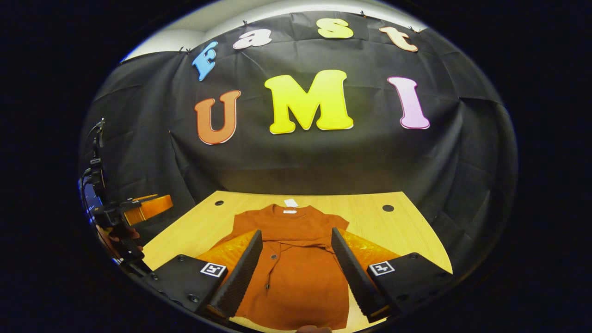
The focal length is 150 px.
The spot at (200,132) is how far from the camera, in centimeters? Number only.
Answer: 72.2
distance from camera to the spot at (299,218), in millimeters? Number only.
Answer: 554
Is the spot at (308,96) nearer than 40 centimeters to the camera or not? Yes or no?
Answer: no
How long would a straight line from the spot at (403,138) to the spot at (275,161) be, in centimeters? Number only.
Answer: 61.7
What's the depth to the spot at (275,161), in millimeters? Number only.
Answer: 692
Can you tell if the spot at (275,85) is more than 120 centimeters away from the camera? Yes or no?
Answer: no
